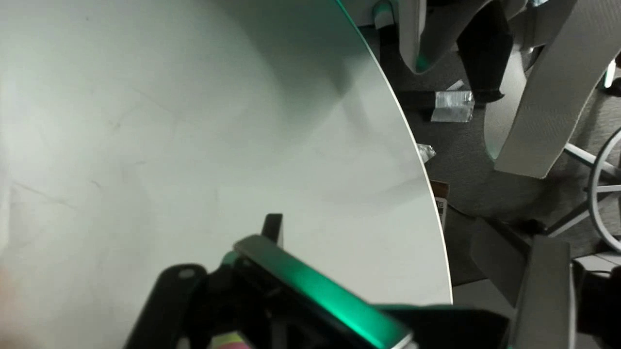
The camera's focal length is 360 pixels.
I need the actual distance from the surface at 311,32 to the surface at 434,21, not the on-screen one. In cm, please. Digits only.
8.2
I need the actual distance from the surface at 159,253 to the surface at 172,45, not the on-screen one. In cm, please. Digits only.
14.6
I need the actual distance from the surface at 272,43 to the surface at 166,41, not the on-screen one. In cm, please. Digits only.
7.0
